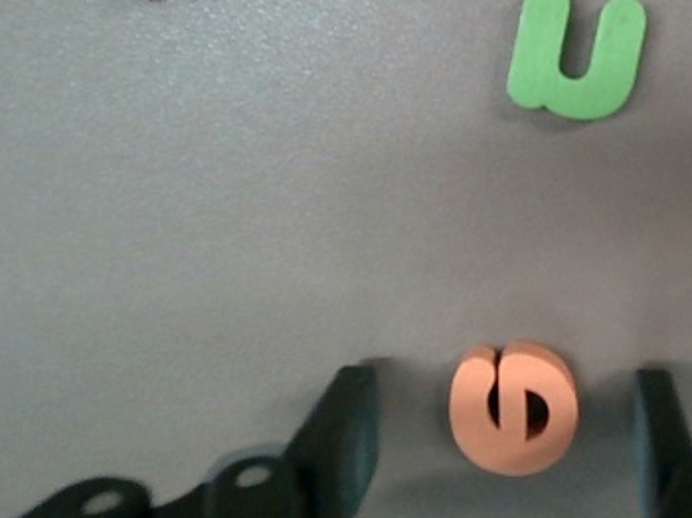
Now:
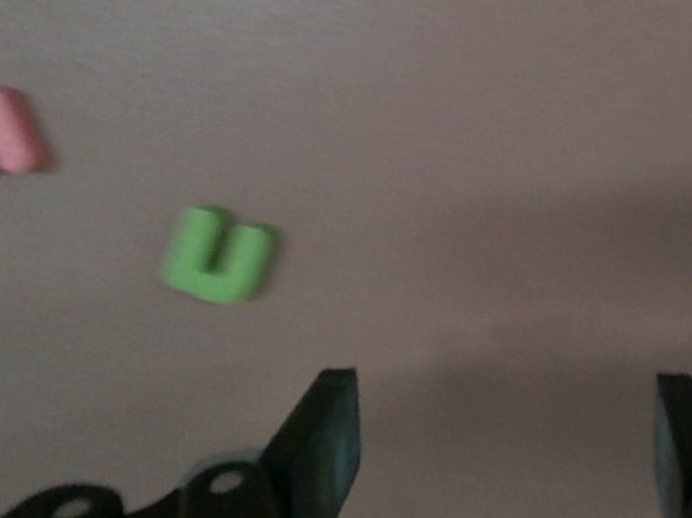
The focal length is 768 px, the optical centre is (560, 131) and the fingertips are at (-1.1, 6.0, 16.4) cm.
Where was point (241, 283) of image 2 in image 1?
[616, 84]
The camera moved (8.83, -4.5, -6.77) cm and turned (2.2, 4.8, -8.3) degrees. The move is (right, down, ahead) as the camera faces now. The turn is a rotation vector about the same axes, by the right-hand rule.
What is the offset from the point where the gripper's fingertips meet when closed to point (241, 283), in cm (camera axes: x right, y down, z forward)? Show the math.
Match in image 1: (616, 84)
Lens distortion: small
Corrected for the turn = (616, 84) rotated by (-2.2, -4.8, 8.3) degrees = (556, 117)
Parallax in x = 556 − 241 = 315 px
Pixels from centre = 556 − 560 = -4 px
Depth = (focal length × move right − pixels from centre × move ahead) ÷ parallax = (768 × 8.83 − (-4) × (-6.77)) ÷ 315 = (6781.44 − 27.08) ÷ 315 = 6754.36 ÷ 315 = 21.4 cm
Right of the camera = (x − centre x) × depth ÷ focal length = (241 − 560) × 21.4 ÷ 768 = -8.9 cm
Down from the camera = (y − centre y) × depth ÷ focal length = (283 − 131) × 21.4 ÷ 768 = 4.2 cm
From the fingertips = (right, down, depth) − fingertips = (-8.9, 4.2, 21.4) − (-1.1, 6.0, 16.4) = (-7.8, -1.8, 5.0) cm
Between the fingers? no
